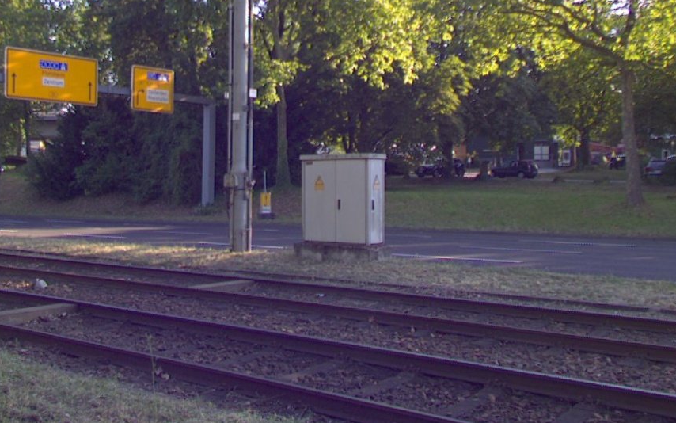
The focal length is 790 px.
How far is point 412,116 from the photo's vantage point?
148 feet

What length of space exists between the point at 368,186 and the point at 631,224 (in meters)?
17.9

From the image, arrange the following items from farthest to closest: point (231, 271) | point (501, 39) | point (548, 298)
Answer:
point (501, 39) > point (231, 271) > point (548, 298)

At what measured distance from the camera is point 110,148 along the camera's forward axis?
47315mm

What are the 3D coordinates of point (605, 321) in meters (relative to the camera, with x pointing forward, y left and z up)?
(9.21, -2.87, -1.15)

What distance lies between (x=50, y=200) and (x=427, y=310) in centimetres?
4255

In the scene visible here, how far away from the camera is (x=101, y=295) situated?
11.1m

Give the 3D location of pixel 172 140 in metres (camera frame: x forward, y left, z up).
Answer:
(44.79, 9.62, 3.97)

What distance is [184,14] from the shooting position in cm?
4007

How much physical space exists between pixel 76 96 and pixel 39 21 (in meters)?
17.1

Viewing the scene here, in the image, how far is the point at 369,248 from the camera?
511 inches

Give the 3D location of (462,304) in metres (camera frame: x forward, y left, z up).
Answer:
(10.16, -1.51, -1.11)

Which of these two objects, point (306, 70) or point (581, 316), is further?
point (306, 70)

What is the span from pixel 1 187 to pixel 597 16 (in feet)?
142

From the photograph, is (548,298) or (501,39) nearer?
(548,298)

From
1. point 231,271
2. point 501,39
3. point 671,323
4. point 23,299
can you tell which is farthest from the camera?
point 501,39

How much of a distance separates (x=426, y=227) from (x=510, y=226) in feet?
9.97

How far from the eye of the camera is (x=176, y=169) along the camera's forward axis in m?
41.9

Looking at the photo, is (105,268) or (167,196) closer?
(105,268)

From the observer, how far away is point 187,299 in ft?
34.8

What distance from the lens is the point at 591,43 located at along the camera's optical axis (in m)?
31.7

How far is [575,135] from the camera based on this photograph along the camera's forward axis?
7456 cm

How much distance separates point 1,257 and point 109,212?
1144 inches
